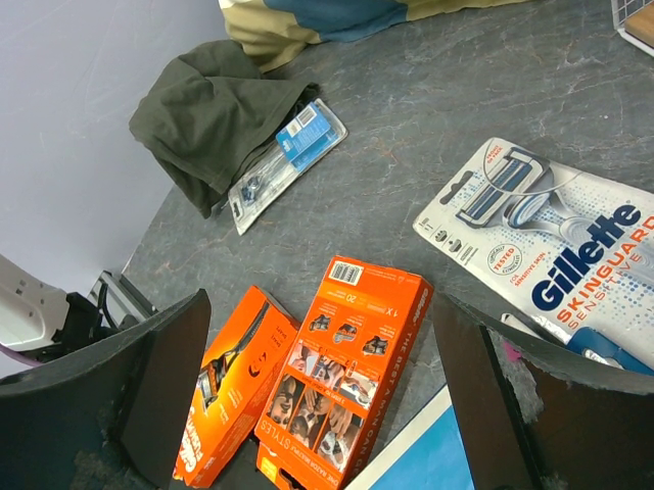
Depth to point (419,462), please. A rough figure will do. 247 mm
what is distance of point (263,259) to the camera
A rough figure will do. 487 mm
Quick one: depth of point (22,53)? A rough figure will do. 635 mm
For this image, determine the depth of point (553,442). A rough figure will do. 72 mm
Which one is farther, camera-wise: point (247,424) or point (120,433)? point (247,424)
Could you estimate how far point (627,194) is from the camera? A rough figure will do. 248 mm
